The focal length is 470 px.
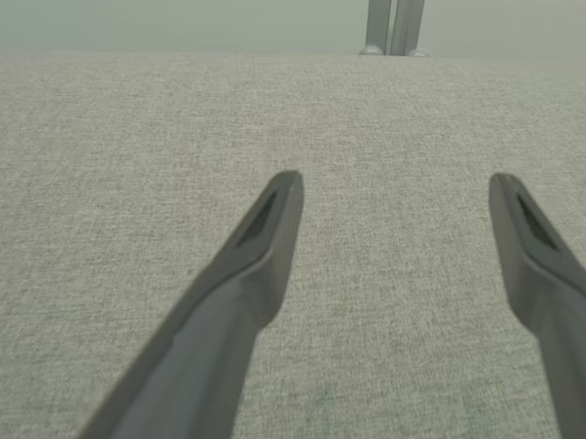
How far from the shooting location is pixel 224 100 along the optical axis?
28.5cm

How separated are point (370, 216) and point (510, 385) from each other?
0.291 feet

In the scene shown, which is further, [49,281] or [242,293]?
[49,281]

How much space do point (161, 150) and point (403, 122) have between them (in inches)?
5.25

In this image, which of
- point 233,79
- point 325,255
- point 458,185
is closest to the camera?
point 325,255

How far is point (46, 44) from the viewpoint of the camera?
634mm

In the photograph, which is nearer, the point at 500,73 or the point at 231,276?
the point at 231,276

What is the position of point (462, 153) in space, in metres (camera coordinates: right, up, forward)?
(0.092, 0.036, 0.240)

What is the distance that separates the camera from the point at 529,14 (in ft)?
1.97

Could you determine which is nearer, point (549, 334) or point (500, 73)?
point (549, 334)

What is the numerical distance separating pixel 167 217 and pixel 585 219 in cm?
19.2

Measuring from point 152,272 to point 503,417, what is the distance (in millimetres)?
135

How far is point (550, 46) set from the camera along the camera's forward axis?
0.64 metres

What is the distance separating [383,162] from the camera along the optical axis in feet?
0.77

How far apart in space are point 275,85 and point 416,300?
185mm

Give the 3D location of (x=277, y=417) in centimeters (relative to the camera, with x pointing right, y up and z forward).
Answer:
(-0.4, -6.0, 15.2)

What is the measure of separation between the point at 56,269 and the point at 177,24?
0.51 meters

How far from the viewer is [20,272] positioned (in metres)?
0.19

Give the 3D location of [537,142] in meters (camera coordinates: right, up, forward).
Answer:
(0.143, 0.044, 0.249)

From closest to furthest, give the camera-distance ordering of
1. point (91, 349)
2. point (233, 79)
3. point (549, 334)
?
1. point (549, 334)
2. point (91, 349)
3. point (233, 79)

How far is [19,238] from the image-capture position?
20.6 centimetres

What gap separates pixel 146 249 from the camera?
0.653 feet

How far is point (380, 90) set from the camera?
0.30 m
